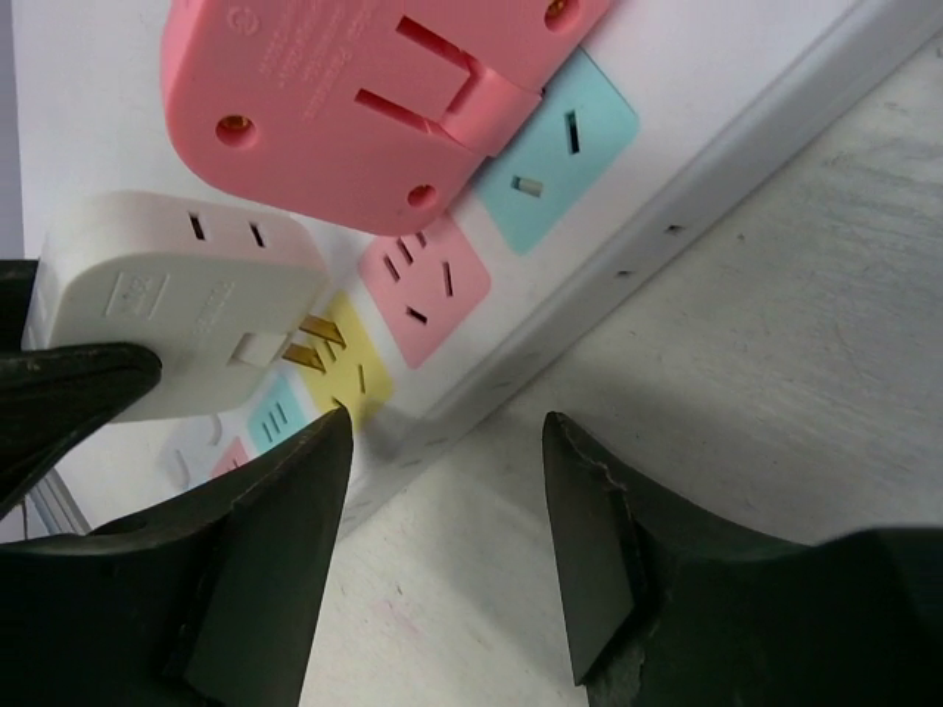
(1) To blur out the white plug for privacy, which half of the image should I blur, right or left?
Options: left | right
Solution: left
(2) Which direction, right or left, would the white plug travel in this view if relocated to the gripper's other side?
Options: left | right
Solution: right
